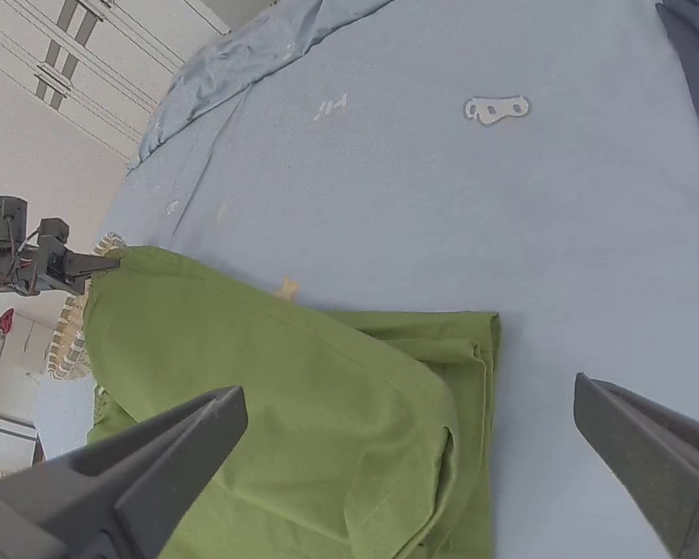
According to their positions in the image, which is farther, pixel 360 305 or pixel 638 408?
pixel 360 305

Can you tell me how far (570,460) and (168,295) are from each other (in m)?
0.377

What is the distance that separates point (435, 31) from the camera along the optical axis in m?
0.327

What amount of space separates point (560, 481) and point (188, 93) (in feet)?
3.394

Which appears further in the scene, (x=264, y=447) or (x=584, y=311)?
(x=264, y=447)

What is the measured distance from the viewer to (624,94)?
16.7 cm

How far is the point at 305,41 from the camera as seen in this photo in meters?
0.535

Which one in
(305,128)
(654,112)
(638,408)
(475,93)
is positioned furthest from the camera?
(305,128)

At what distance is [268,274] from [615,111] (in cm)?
31.7

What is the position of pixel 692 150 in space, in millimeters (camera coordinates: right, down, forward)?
(191, -65, 133)

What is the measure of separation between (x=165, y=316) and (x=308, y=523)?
25.1 cm

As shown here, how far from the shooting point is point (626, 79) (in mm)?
167

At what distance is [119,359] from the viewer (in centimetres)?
33.1

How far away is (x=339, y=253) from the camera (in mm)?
289

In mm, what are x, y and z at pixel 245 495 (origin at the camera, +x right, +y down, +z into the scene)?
(-68, 137, 211)

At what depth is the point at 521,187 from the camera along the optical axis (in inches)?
7.92

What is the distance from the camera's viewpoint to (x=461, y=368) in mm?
173

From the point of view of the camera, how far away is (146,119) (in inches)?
68.41

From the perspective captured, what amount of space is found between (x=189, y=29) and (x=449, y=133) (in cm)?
142.8

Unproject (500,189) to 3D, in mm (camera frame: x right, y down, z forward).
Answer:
(98, -56, 211)

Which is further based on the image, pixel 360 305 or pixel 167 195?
pixel 167 195

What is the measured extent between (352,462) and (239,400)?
0.109 metres

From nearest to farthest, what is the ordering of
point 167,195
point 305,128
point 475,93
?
point 475,93 < point 305,128 < point 167,195
